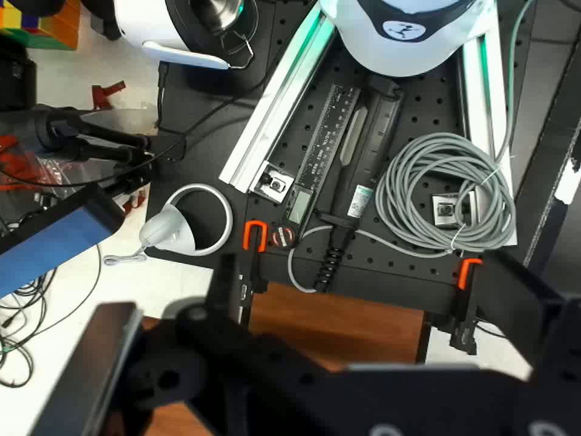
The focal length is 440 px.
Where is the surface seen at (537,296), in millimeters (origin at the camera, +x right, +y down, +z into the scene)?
(70, 22, 127)

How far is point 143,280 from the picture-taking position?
4.785ft

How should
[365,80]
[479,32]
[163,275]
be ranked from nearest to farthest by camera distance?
[479,32], [365,80], [163,275]

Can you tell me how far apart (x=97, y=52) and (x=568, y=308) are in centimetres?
170.8

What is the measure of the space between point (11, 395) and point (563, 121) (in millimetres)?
1809

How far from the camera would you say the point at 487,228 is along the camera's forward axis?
48.9 centimetres

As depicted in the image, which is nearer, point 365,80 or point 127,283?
point 365,80

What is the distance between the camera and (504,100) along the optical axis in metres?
0.53

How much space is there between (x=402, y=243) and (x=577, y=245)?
0.670 ft

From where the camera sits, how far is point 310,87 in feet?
1.91

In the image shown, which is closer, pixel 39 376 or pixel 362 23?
pixel 362 23

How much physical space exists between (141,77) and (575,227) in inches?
54.41

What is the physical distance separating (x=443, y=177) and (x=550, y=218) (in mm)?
133

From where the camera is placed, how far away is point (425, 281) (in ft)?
1.84

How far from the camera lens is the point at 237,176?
0.57 meters

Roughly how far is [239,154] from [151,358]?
476 millimetres

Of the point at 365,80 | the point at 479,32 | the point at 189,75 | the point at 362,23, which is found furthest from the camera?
the point at 189,75

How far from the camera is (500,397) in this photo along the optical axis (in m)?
0.09

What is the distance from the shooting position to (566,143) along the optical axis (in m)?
0.52

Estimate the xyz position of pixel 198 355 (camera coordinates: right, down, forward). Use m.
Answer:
(-0.022, 0.033, 0.105)

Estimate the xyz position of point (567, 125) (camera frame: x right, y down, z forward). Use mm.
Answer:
(323, -108, 520)

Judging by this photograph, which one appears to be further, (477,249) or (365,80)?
(365,80)

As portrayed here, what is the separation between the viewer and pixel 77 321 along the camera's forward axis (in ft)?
4.91
